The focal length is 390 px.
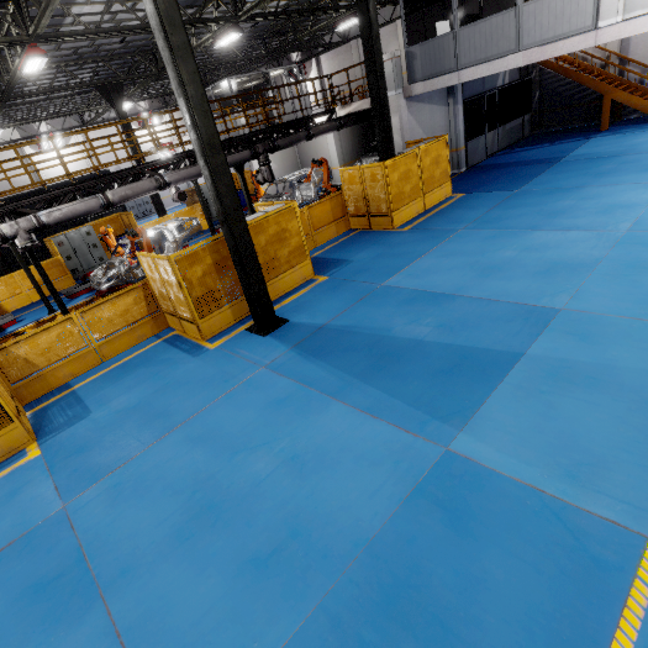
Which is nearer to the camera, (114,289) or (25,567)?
(25,567)

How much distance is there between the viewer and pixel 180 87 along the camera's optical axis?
23.2 ft

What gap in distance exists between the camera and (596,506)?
4185 mm

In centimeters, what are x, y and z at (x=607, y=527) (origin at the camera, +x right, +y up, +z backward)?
(272, -197, -398)

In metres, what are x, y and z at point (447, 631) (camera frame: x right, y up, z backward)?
(1.06, -2.67, -3.46)

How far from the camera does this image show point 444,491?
4.66m

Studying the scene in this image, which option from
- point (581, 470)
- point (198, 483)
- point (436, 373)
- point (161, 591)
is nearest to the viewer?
point (161, 591)

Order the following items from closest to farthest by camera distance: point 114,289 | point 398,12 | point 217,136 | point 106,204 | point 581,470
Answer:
1. point 581,470
2. point 217,136
3. point 106,204
4. point 114,289
5. point 398,12

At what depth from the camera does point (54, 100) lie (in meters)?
24.7

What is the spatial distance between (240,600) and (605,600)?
3.33 metres

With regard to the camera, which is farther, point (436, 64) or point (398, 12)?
point (398, 12)

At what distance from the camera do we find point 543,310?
24.8ft

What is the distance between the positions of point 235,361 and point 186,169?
851 cm

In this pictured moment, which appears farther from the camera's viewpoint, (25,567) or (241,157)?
(241,157)

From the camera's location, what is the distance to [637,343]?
6.23 m

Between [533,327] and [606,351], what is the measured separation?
115 centimetres

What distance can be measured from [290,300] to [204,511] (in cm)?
643

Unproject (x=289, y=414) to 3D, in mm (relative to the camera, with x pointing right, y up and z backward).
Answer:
(-595, -1494, -6471)

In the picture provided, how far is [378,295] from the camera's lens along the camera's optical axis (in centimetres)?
970

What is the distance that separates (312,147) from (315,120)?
19.1 feet

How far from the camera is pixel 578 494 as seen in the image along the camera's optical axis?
4336 mm

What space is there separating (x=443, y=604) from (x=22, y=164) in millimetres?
13885

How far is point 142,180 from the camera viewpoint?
12.6m
